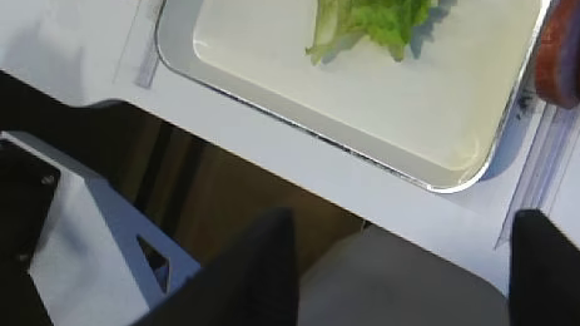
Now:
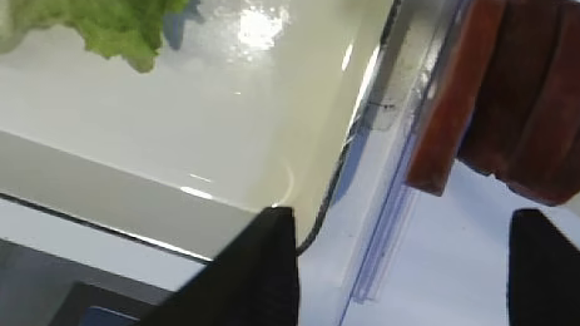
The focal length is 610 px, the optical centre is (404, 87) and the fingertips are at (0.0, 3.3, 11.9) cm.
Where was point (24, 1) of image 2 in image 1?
[345, 18]
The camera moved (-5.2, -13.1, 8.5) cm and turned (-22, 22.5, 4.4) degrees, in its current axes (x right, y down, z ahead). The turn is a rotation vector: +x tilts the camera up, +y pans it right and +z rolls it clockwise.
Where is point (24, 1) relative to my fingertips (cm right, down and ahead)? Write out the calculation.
Same point in image 1: (345, 18)
Lens distortion: small
Corrected for the turn = (345, 18) rotated by (22, -22.5, -4.4) degrees = (29, -259)
Disparity in y = -259 - 1 = -260 px
Pixels from centre = -259 - 87 = -346 px
Depth = (focal length * move down - pixels from centre * move ahead) / disparity = (610 * (-13.1) - (-346) * 8.5) / (-260) = (-7991 - (-2941)) / (-260) = -5050 / (-260) = 19.4 cm
Right of the camera ≈ -11.9 cm
Down from the camera ≈ -2.7 cm
Offset = (right, down, depth) - fingertips = (-11.9, -2.7, 19.4) - (0.0, 3.3, 11.9) = (-11.9, -6.0, 7.5) cm
Is that point where the fingertips would close? no
